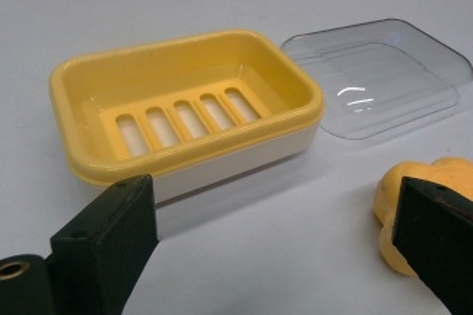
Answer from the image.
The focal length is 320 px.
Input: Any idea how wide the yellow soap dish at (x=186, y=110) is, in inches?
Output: Looks like 5.0 inches.
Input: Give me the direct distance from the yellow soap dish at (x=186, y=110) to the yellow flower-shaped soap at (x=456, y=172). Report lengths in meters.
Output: They're about 0.148 meters apart.
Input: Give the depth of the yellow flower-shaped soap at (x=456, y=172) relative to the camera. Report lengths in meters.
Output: It's about 0.142 meters away.
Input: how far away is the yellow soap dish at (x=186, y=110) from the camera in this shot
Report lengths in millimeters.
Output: About 197 millimeters from the camera.
